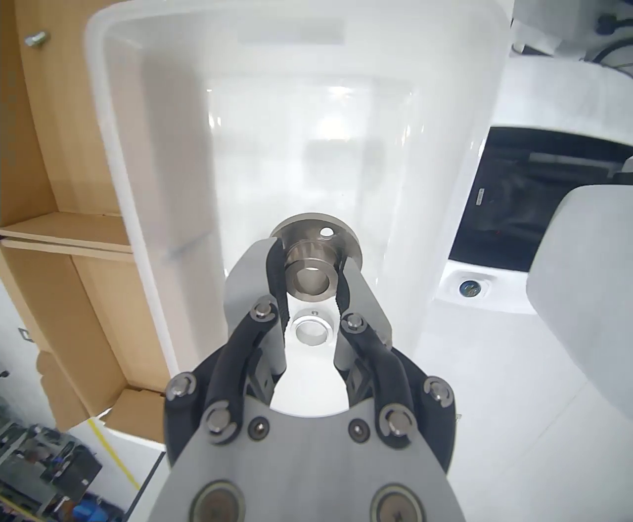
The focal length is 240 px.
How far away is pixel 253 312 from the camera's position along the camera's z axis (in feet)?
0.297

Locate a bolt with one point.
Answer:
[37,39]

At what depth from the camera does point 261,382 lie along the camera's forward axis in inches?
3.37

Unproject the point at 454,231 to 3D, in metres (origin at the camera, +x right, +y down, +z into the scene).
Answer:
(0.078, -0.017, 0.124)

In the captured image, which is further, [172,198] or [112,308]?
[112,308]

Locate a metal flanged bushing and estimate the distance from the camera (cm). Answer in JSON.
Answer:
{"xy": [312, 252], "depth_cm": 12.8}

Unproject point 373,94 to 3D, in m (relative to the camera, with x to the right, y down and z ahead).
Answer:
(0.050, -0.131, 0.177)

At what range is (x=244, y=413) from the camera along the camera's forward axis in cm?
6.2

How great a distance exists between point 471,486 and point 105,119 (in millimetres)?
2785

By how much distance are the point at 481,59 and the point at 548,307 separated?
27.1 cm

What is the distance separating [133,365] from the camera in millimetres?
377

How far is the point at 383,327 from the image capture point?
93 millimetres

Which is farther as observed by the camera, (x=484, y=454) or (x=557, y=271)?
(x=484, y=454)

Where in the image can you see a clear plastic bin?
(163,208)

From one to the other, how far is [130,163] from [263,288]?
118mm

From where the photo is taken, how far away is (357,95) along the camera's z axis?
0.178 m

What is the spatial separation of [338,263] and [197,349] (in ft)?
0.607

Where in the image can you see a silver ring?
(311,330)

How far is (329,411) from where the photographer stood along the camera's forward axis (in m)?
0.353

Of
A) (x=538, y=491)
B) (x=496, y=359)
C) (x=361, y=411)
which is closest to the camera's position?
(x=361, y=411)

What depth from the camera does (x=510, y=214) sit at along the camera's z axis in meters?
0.564
